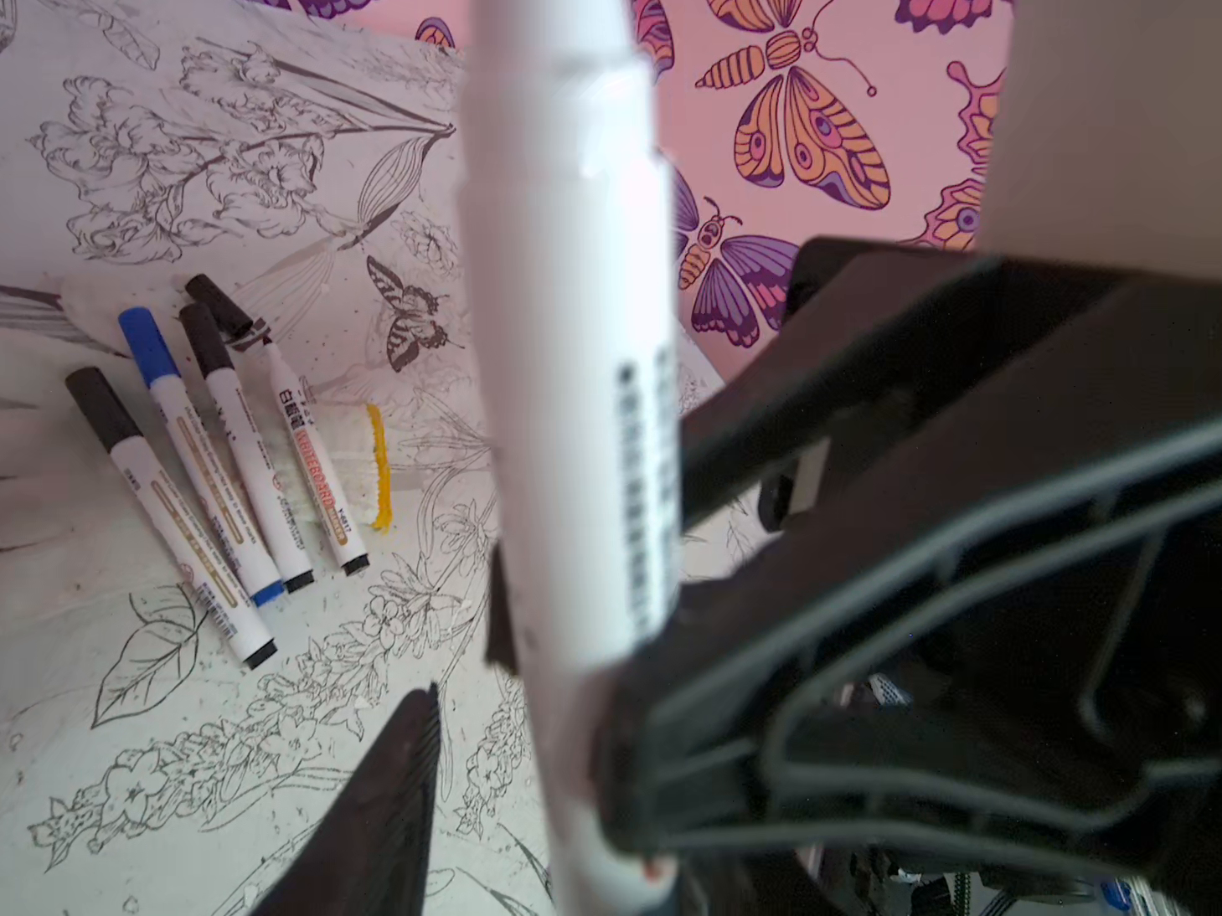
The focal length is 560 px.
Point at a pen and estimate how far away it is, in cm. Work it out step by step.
Position in the image: (206, 575)
Opposite edges: (75, 372), (262, 661)
Span in pixels = √((262 - 75)² + (661 - 372)²) = 344 px
Physical span ≈ 13.7 cm
Depth = focal length × physical span / span in pixels = 560 × 13.7 / 344 = 22.3 cm
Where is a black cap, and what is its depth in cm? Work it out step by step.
Position in the image: (89, 387)
Opposite edges: (77, 369), (123, 439)
Span in pixels = √((123 - 77)² + (439 - 369)²) = 84 px
Physical span ≈ 3.4 cm
Depth = focal length × physical span / span in pixels = 560 × 3.4 / 84 = 22.7 cm
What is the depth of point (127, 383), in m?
0.254
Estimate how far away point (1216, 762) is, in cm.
6.1
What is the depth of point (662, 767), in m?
0.044
